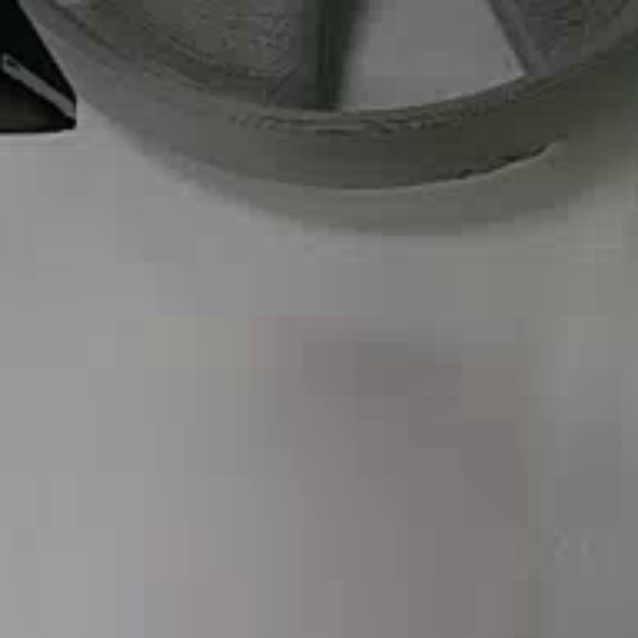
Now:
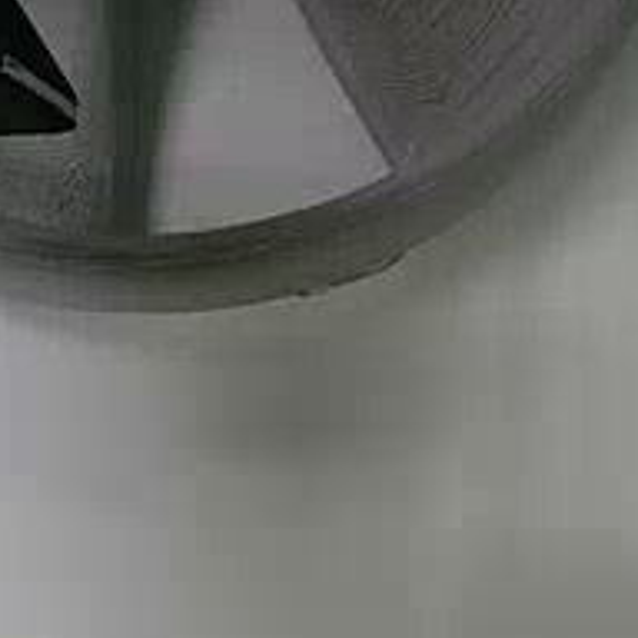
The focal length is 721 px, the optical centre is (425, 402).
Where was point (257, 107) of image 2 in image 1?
[426, 36]
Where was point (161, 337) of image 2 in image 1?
[338, 219]
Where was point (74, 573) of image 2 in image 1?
[258, 405]
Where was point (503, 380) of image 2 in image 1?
[620, 269]
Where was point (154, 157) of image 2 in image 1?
[342, 74]
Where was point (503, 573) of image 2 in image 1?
[612, 434]
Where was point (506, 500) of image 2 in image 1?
[618, 371]
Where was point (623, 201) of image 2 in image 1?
out of view
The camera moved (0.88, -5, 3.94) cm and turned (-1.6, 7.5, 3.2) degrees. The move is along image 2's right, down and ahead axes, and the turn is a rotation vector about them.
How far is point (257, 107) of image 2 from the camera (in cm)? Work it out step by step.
In image 1: (426, 36)
Lens distortion: small
With the camera's turn undone = (426, 36) rotated by (1.6, -7.5, -3.2) degrees = (309, 10)
Shift in y = 10 - 107 = -97 px
Pixels from centre = 10 - 402 = -392 px
Depth = (focal length * move down - pixels from centre * move ahead) / shift = (721 * (-5) - (-392) * 3.94) / (-97) = (-3605 - (-1544.48)) / (-97) = -2060.52 / (-97) = 21.2 cm
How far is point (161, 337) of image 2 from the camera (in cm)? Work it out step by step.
In image 1: (338, 219)
Lens distortion: small
With the camera's turn undone = (338, 219) rotated by (1.6, -7.5, -3.2) degrees = (228, 200)
Shift in y = 200 - 337 = -137 px
Pixels from centre = 200 - 402 = -202 px
Depth = (focal length * move down - pixels from centre * move ahead) / shift = (721 * (-5) - (-202) * 3.94) / (-137) = (-3605 - (-795.88)) / (-137) = -2809.12 / (-137) = 20.5 cm
